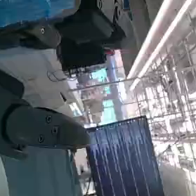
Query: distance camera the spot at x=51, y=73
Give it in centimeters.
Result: 260.0 cm, roughly.
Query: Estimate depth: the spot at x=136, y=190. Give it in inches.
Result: The spot at x=136, y=190 sits about 56.7 in away.
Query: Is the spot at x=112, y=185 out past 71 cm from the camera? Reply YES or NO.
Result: YES
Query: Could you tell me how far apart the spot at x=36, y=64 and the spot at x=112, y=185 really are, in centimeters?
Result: Around 129.8 cm, point to point.
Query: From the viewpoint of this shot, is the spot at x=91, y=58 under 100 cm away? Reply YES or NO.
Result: NO
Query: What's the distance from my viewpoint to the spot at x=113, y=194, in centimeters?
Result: Maybe 148.3 cm.
